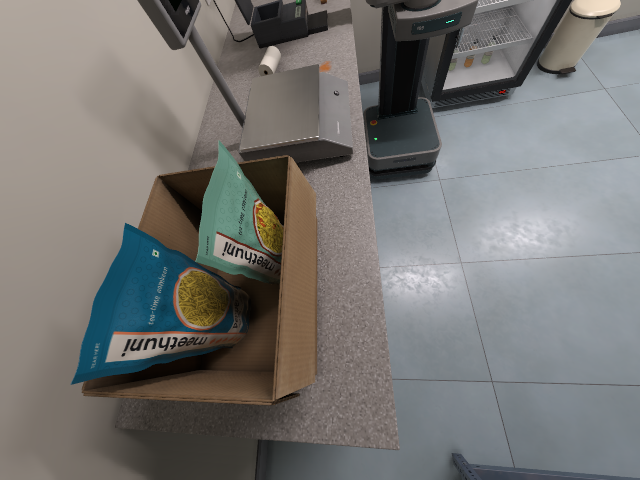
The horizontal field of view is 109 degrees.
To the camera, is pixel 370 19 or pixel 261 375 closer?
pixel 261 375

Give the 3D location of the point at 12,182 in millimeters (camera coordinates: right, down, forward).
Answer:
(-533, -100, 397)

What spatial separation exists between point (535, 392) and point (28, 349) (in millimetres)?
1748

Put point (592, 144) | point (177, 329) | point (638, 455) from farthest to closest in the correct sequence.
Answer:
point (592, 144) → point (638, 455) → point (177, 329)

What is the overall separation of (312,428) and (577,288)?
1.570m

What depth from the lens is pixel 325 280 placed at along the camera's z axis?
1.822ft

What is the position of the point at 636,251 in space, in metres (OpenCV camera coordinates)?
(1.683, 0.061, 1.219)

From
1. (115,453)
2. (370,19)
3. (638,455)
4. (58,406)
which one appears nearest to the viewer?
(58,406)

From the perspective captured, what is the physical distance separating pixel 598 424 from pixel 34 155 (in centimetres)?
207.2

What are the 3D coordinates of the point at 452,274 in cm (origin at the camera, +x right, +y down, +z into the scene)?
(78.2, 20.4, 135.3)

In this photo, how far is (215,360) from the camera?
1.731 feet

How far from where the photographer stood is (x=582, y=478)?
869 mm

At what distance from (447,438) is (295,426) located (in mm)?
1062

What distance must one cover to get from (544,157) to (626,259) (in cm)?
73.4

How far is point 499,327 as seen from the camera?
120.6 centimetres

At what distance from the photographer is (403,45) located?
1214 mm

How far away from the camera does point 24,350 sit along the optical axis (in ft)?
1.296

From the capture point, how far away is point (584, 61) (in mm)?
1766

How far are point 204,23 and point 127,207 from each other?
36.62 inches

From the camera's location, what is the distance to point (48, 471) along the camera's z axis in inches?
16.21

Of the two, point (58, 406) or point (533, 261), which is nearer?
point (58, 406)

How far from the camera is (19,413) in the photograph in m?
0.384

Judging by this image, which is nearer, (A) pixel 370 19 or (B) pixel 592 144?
(B) pixel 592 144
